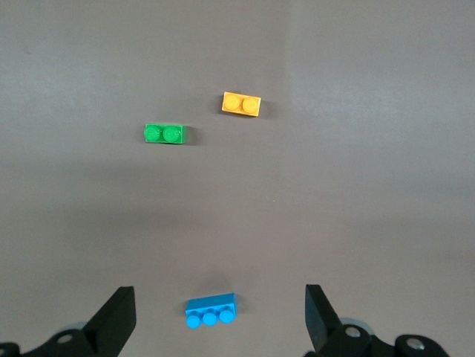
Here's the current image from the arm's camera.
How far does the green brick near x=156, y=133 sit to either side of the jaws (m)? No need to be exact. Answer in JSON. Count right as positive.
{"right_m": -0.13}
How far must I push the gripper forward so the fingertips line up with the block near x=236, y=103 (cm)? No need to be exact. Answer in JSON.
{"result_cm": 33}
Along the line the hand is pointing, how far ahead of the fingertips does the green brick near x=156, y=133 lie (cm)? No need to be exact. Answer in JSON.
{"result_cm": 33}
